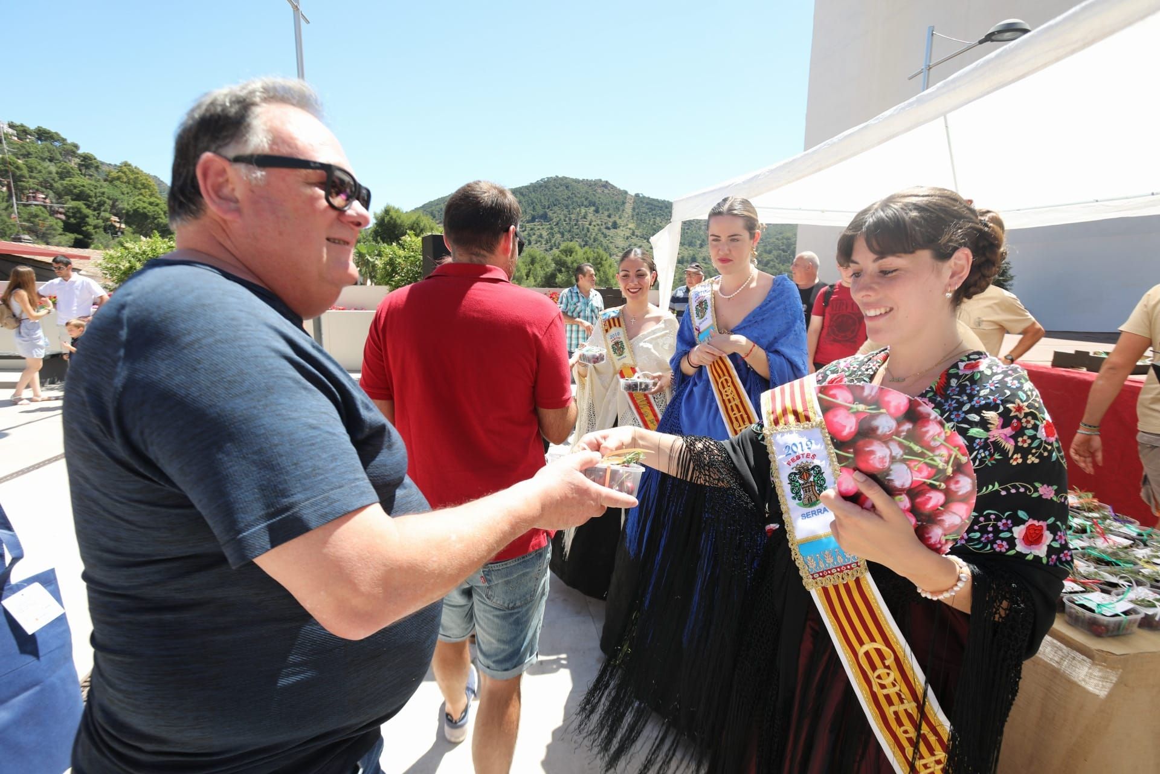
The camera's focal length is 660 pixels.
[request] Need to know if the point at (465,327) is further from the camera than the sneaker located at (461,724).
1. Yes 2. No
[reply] 2
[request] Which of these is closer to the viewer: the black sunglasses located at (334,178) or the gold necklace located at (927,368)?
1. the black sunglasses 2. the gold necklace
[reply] 1
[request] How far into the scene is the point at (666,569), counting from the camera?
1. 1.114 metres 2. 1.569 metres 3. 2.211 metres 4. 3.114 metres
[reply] 1
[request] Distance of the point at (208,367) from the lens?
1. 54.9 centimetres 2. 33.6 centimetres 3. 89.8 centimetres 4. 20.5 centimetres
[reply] 1
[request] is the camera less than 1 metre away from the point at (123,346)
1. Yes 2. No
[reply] 1
